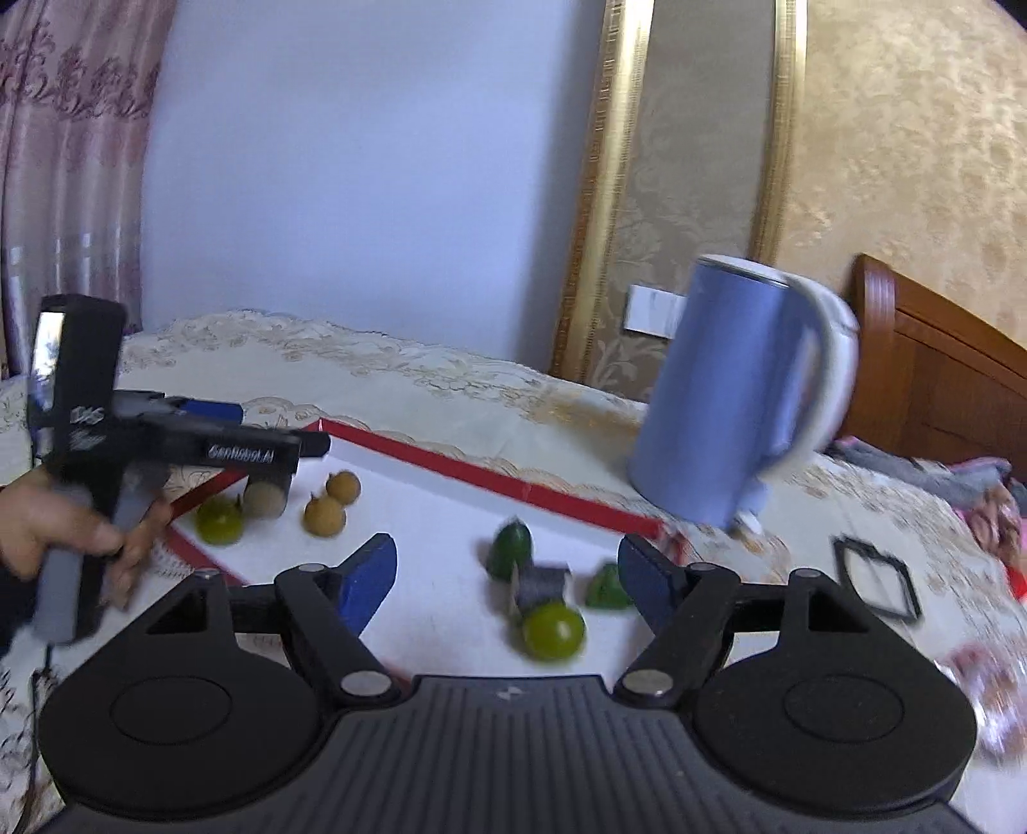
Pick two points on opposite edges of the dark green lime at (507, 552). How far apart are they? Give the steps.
Physical size ≈ 4.0 cm
Edges: (487, 571), (530, 531)
Size in the image = √((530 - 487)² + (571 - 531)²) = 59 px
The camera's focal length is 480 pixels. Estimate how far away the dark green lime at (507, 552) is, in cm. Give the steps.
Depth = focal length · physical size / size in the image = 480 · 4.0 / 59 = 32.5 cm
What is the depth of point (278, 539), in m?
0.31
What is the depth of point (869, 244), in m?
0.81
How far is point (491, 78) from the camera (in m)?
0.83
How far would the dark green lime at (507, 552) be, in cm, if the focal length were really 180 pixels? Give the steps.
Depth = focal length · physical size / size in the image = 180 · 4.0 / 59 = 12.2 cm
